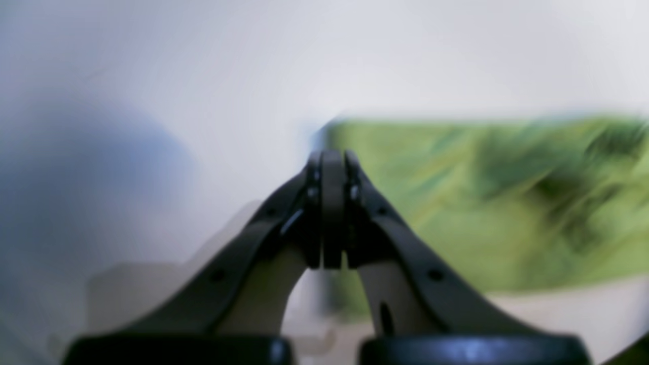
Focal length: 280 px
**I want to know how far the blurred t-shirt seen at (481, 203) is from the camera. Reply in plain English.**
Along the camera's viewing axis, the blurred t-shirt seen at (481, 203) is 223 millimetres out.

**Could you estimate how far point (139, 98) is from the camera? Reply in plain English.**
From where the picture was taken, point (139, 98) is about 172 millimetres away.

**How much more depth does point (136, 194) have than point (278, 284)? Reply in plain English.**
Relative to the camera, point (136, 194) is deeper than point (278, 284) by 88 millimetres.

